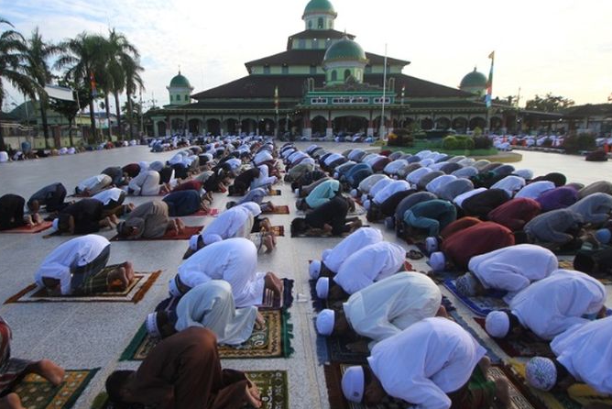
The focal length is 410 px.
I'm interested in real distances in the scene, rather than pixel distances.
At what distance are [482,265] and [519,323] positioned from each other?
77cm

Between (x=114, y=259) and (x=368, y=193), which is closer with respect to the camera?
(x=114, y=259)

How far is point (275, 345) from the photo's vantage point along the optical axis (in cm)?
342

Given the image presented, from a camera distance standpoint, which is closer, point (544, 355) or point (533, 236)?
point (544, 355)

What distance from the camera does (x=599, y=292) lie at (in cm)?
324

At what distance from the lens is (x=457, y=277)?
472cm

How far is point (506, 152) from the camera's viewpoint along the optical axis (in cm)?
2084

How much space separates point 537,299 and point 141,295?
371 centimetres

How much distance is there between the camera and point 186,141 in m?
30.9

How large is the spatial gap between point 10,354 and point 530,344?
4117mm

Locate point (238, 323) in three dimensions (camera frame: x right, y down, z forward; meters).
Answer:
(-0.57, 1.00, 3.50)

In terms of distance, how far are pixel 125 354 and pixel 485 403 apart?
2637 millimetres

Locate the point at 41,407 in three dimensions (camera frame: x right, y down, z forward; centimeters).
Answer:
(-173, 133, 271)

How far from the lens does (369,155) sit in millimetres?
14812

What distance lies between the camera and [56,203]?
8078 millimetres

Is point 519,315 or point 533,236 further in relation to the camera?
point 533,236

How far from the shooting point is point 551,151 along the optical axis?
25545mm

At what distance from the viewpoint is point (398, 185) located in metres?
7.60

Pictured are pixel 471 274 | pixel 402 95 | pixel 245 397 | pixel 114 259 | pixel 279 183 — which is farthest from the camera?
pixel 402 95

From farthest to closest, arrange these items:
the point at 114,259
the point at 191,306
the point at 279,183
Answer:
the point at 279,183, the point at 114,259, the point at 191,306

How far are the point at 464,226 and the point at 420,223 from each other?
82cm

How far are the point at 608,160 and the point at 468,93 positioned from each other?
20764 mm

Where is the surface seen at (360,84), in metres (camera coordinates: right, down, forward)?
(4.49, -9.90, 34.16)
